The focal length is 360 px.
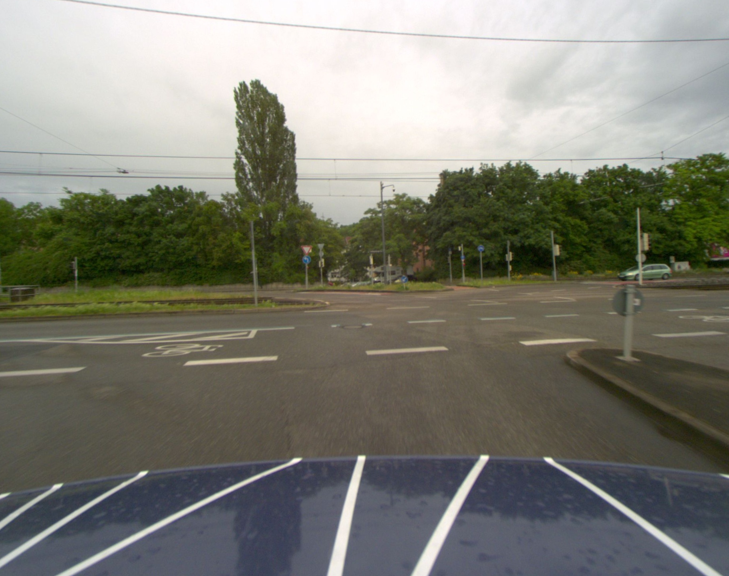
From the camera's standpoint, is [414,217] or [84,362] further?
[414,217]

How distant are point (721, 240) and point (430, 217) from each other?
32512 mm

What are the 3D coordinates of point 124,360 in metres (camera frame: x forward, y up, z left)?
(6.82, -1.35, 4.50)

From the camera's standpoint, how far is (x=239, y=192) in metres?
41.9

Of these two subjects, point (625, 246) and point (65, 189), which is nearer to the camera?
point (65, 189)

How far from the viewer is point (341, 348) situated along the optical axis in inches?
291

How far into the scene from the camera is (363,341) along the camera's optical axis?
8.18 m

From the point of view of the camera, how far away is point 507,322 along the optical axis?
1026 centimetres

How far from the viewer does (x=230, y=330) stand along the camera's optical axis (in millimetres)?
9733

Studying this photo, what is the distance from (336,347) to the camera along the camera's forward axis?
293 inches

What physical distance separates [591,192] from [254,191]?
39.6 m

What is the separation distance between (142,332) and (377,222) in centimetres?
3991

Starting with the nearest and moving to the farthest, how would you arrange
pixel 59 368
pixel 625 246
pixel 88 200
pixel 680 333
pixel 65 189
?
pixel 59 368
pixel 680 333
pixel 65 189
pixel 88 200
pixel 625 246

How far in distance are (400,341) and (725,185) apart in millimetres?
53298

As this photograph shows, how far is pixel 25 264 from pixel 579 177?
60.2m

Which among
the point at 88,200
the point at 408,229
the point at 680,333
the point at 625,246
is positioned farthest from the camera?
the point at 408,229

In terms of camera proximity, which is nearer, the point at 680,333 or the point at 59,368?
the point at 59,368

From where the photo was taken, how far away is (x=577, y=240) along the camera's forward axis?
38.8 m

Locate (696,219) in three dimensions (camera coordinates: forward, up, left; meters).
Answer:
(41.93, 7.96, -38.21)

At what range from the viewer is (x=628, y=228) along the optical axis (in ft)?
142

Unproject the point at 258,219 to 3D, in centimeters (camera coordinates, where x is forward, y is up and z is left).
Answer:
(3617, 683, 1067)

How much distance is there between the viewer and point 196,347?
7808mm

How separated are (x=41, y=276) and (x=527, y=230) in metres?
46.7
